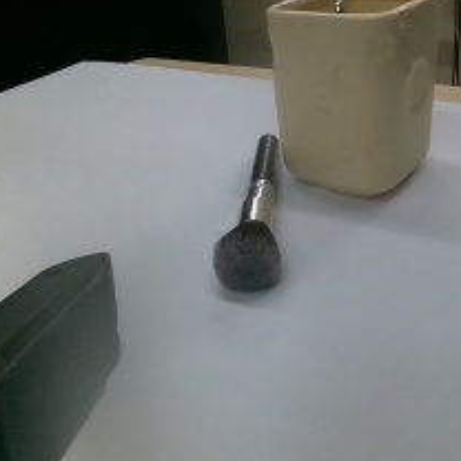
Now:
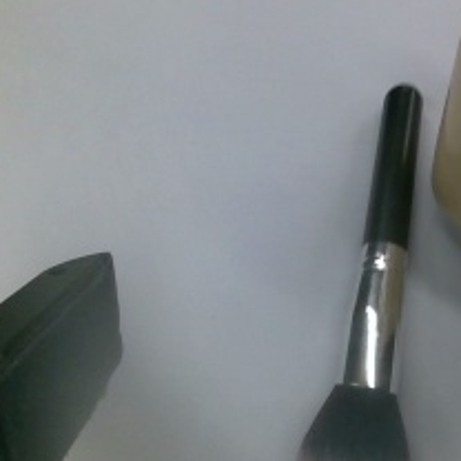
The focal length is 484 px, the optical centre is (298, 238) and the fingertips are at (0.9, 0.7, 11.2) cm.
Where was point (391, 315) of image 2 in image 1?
[266, 201]
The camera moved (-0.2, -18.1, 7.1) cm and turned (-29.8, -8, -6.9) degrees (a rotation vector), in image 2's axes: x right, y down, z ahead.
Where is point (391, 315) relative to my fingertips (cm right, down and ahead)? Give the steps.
Match in image 1: (266, 201)
Lens distortion: small
Corrected for the turn = (266, 201) rotated by (29.8, 8, 6.9) degrees = (359, -91)
Parallax in y = -91 - 315 = -406 px
Pixels from centre = -91 - 238 = -329 px
Depth = (focal length * move down - pixels from centre * move ahead) / parallax = (484 * (-18.1) - (-329) * 7.1) / (-406) = (-8760.4 - (-2335.9)) / (-406) = -6424.5 / (-406) = 15.8 cm
Right of the camera = (x - centre x) * depth / focal length = (391 - 298) * 15.8 / 484 = 3.0 cm
Down from the camera = (y - centre y) * depth / focal length = (315 - 238) * 15.8 / 484 = 2.5 cm
Offset = (right, down, depth) - fingertips = (3.0, 2.5, 15.8) - (0.9, 0.7, 11.2) = (2.1, 1.8, 4.6) cm
Would the fingertips close on that exact spot? no
